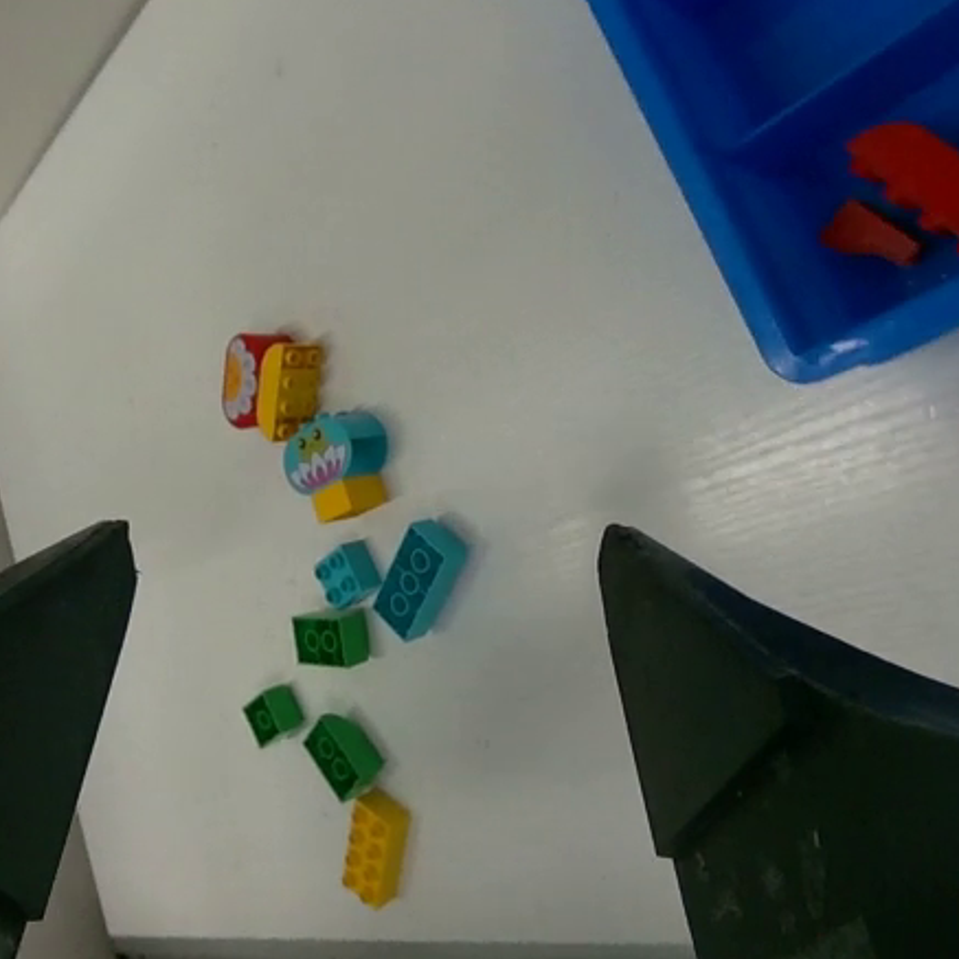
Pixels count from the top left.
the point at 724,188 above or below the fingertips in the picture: above
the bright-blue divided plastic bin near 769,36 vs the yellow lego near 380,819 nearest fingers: bright-blue divided plastic bin
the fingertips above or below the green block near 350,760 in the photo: above
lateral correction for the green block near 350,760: left
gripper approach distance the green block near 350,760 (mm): 108
